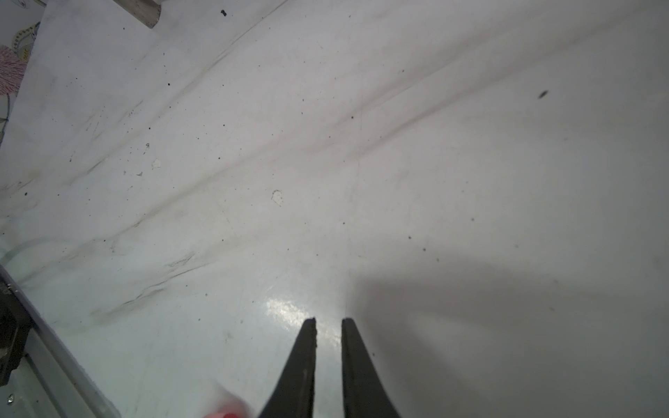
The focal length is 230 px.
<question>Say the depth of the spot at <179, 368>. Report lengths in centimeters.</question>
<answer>around 15.6 cm</answer>
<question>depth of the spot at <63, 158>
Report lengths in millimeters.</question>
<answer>around 298 mm</answer>
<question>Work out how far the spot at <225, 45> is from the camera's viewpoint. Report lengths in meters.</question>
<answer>around 0.191 m</answer>
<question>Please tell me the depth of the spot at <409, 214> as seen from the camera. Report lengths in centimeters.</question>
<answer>around 11.0 cm</answer>
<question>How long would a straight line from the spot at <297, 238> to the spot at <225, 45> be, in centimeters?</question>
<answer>around 16.3 cm</answer>
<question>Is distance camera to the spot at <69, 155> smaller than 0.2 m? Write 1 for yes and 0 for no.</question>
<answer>0</answer>
